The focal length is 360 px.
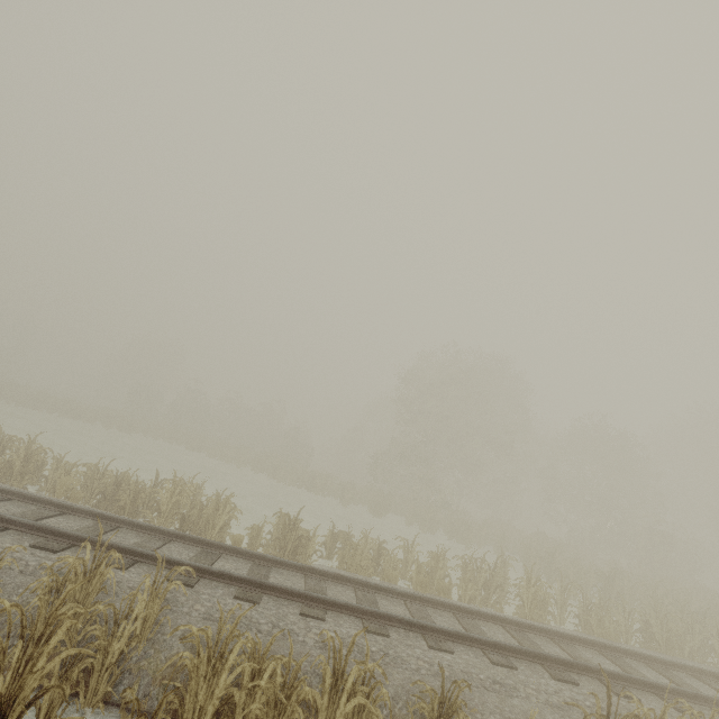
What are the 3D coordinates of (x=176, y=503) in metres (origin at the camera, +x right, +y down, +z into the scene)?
(-5.40, 4.27, 10.62)

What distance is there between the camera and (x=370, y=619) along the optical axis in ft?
22.7

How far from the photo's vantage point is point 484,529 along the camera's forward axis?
23.1 metres

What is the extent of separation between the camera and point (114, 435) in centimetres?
3319

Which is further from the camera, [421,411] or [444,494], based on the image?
[421,411]

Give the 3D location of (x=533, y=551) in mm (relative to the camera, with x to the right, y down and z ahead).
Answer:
(9106, 10049, 18859)

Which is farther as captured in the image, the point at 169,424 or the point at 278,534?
the point at 169,424

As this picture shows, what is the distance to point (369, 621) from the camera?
6.84 m

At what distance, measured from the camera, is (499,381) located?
32625mm

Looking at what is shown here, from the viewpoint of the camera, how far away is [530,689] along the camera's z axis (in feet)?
20.5

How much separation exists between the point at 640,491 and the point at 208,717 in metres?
35.0

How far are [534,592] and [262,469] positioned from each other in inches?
927

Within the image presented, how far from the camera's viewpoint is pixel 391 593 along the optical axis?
8523 millimetres

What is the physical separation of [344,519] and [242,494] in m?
6.45

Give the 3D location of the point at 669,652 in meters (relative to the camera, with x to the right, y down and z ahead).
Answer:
(9.25, 8.74, 10.74)

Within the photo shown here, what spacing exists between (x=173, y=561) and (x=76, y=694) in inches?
95.2

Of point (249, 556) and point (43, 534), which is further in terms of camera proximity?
point (249, 556)

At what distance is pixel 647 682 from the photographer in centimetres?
720

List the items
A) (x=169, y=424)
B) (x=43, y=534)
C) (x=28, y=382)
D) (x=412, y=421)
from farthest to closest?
(x=28, y=382)
(x=169, y=424)
(x=412, y=421)
(x=43, y=534)

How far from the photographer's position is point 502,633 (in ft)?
27.1

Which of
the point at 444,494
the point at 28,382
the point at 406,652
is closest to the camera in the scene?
the point at 406,652
